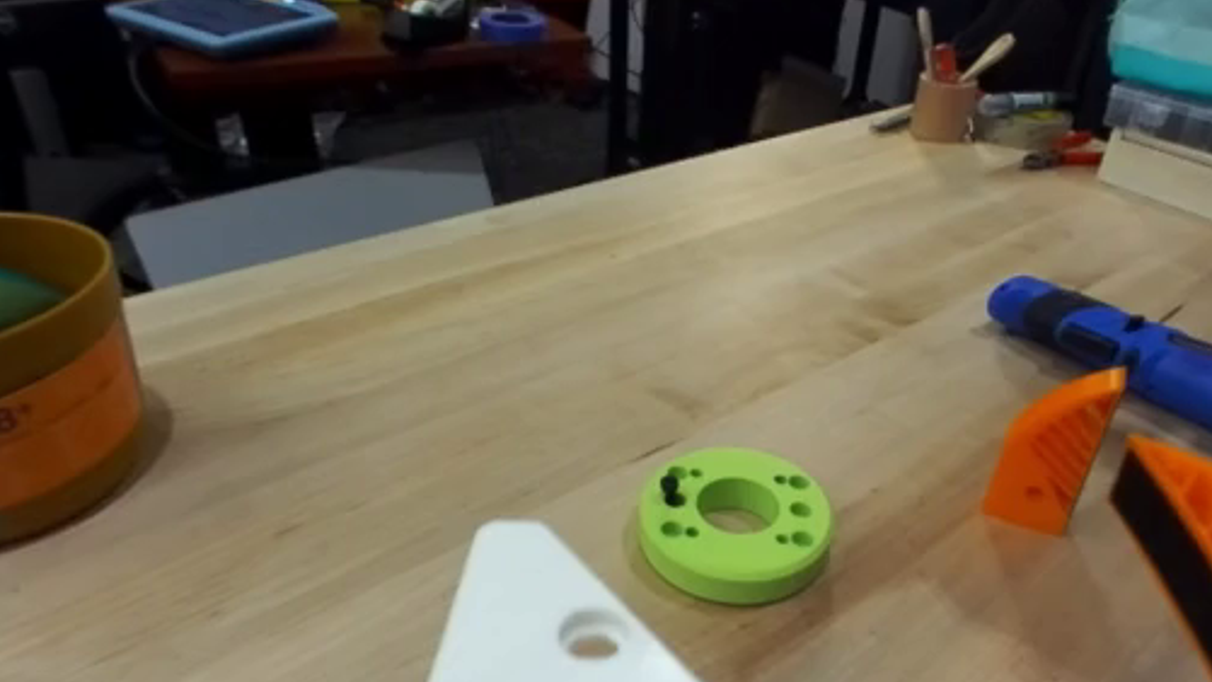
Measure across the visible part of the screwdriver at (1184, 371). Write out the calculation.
True span ≈ 4.2 cm
Edges: (1170, 409), (1197, 341)
Span in the image = sqrt((1197 - 1170)^2 + (409 - 341)^2) = 73 px
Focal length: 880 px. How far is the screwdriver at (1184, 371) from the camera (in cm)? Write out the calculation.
Depth = focal length * true span / span in the image = 880 * 4.2 / 73 = 50.6 cm
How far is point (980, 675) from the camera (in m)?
0.356
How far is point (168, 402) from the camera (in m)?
0.461
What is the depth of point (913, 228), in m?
0.718
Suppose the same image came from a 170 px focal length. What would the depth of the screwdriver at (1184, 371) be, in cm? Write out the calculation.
Depth = focal length * true span / span in the image = 170 * 4.2 / 73 = 9.8 cm
